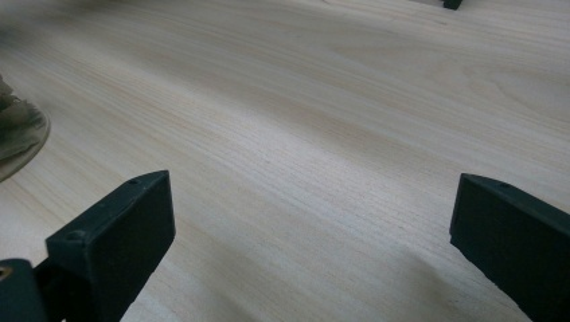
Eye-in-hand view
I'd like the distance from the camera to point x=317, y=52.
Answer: roughly 0.181 m
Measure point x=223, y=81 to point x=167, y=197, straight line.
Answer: roughly 0.110 m
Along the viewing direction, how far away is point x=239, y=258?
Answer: roughly 0.110 m
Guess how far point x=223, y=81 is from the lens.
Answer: roughly 0.172 m
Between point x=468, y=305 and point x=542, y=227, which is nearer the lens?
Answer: point x=542, y=227
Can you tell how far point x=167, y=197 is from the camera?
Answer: roughly 0.078 m
